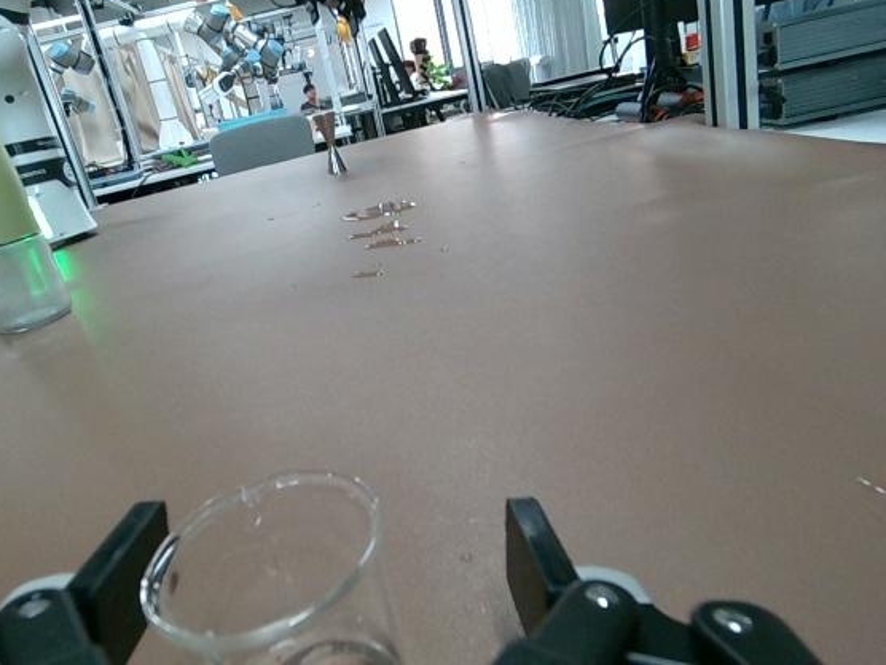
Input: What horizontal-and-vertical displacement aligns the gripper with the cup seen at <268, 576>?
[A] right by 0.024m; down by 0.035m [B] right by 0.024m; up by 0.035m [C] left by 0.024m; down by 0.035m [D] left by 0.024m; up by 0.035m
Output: C
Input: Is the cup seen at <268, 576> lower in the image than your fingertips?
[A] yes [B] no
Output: A
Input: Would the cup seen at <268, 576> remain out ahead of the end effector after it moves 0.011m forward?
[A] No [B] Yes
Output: B
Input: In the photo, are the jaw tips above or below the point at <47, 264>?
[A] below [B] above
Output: A
